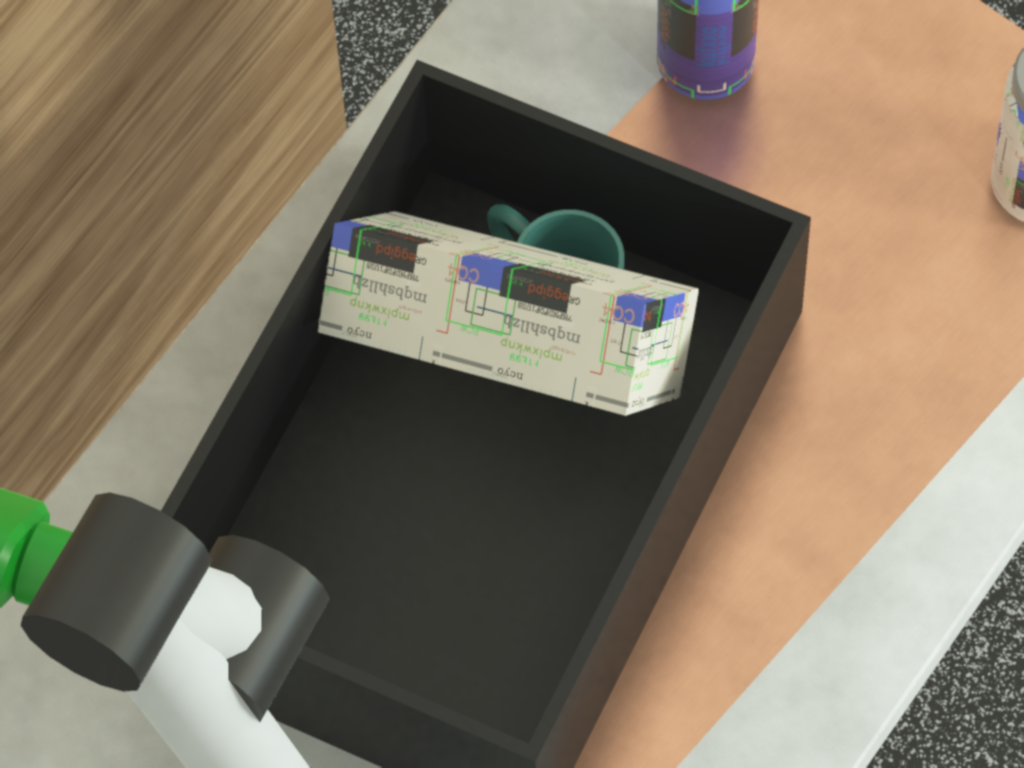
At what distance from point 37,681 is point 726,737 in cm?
40.9

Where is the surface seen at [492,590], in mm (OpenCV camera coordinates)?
(-12, 123, 2365)

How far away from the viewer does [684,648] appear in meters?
2.349

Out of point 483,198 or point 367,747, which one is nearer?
point 367,747

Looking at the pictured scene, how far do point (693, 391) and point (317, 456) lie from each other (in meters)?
0.233

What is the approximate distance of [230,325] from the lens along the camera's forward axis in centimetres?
245.3

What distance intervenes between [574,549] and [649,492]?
59 mm

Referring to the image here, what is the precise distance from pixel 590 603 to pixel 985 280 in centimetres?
32.9

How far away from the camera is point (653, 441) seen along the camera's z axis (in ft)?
7.898

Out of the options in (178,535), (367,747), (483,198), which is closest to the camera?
(178,535)

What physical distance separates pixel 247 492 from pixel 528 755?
0.969 ft

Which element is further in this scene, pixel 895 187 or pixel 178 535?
pixel 895 187

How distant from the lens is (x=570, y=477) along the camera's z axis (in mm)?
2398

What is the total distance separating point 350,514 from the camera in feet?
7.840

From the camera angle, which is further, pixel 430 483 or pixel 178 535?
pixel 430 483

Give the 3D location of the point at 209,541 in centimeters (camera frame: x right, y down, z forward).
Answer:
(-18.0, 9.4, 235.4)

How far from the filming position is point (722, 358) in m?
2.432

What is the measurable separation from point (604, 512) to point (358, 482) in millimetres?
150

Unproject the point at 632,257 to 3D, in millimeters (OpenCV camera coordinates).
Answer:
(75, -79, 2465)

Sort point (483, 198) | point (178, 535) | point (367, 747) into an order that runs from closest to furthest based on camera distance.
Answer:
point (178, 535), point (367, 747), point (483, 198)

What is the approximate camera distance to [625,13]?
100.37 inches

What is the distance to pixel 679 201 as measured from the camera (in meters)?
2.381

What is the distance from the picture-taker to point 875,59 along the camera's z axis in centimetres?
252.9
